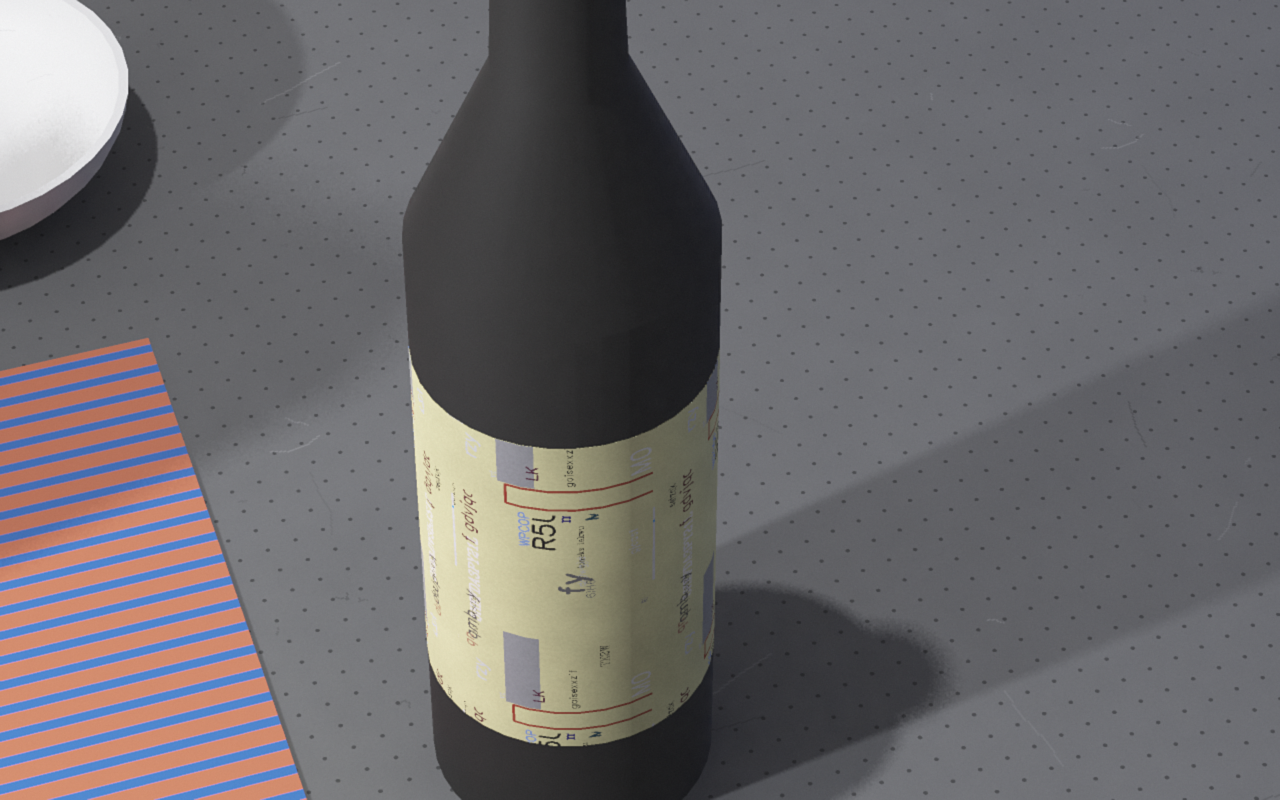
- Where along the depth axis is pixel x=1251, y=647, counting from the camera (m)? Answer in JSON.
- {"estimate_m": 1.018}
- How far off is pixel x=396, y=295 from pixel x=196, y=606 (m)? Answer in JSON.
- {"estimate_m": 0.138}
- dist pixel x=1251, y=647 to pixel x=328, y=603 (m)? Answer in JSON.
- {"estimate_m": 0.259}
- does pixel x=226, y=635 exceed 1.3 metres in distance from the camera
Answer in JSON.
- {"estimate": false}
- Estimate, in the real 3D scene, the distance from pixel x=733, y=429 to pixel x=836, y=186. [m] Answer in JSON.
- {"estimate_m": 0.113}
